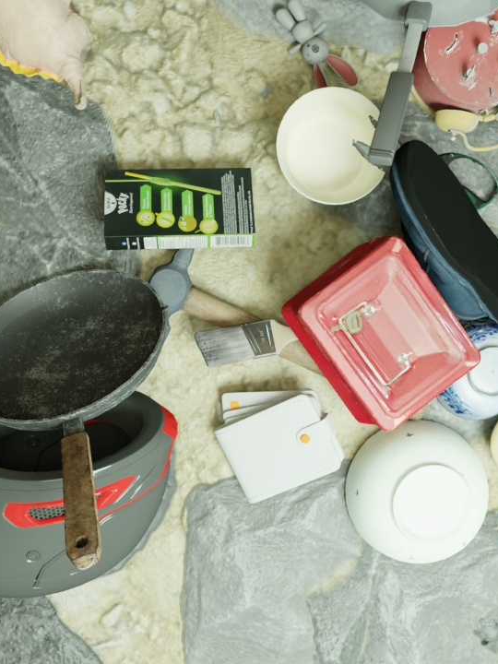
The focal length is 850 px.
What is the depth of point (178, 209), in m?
0.842
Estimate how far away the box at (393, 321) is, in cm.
83.5
